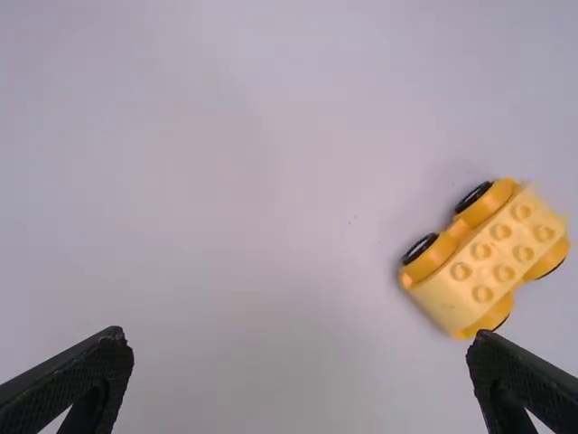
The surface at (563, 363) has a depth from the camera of 21.6 cm.
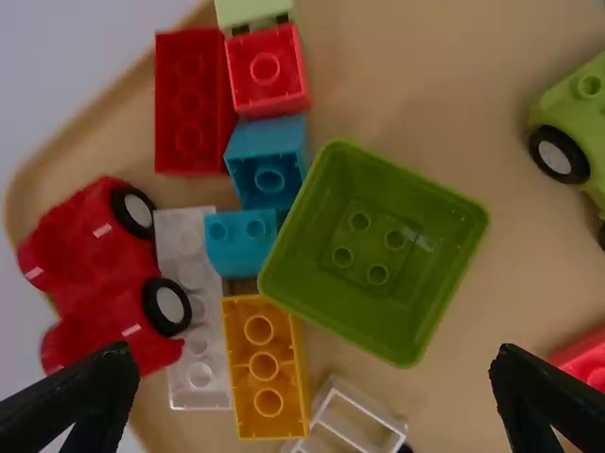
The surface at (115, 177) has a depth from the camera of 20.3 cm.
